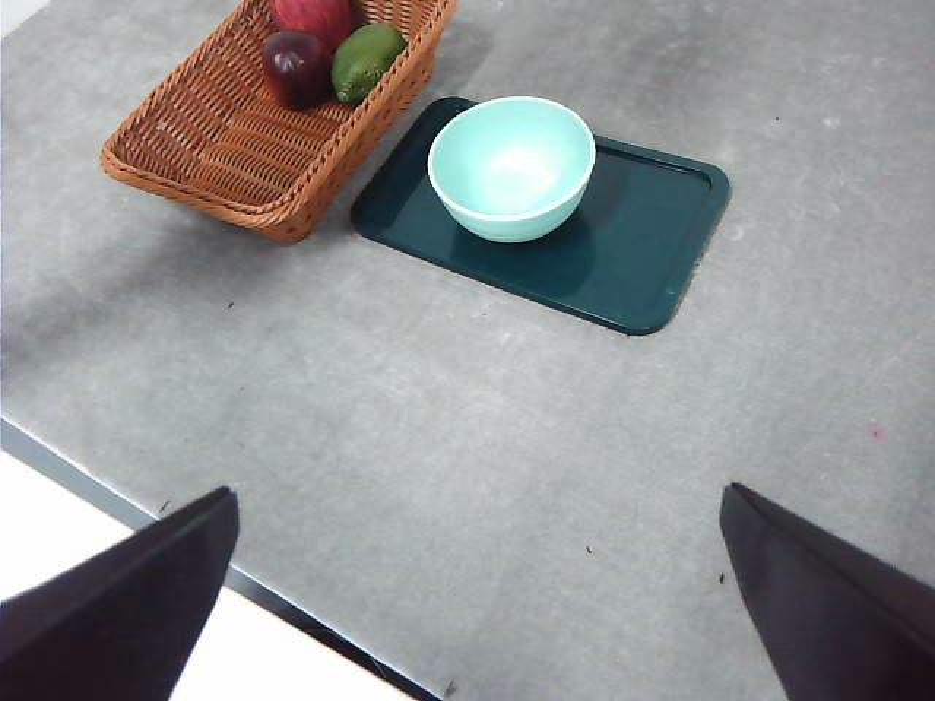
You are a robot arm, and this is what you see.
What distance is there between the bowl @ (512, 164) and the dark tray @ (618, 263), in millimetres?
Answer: 117 mm.
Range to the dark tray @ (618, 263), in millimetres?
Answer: 478 mm.
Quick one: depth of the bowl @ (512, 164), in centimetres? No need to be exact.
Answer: 51 cm.
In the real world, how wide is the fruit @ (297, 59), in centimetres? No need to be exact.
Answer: 5 cm.
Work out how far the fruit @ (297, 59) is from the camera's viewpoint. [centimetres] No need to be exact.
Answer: 55 cm.
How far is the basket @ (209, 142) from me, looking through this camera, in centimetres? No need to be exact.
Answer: 58 cm.
